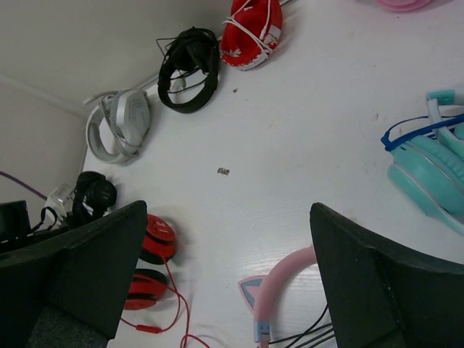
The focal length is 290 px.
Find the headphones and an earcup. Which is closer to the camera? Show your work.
Headphones: at (255, 22), depth ~ 49.3 cm
Earcup: at (436, 170), depth ~ 25.8 cm
Compare the depths: 25.8 < 49.3
Answer: earcup
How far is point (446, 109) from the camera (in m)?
0.305
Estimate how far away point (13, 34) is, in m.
0.664
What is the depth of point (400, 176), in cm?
28.3
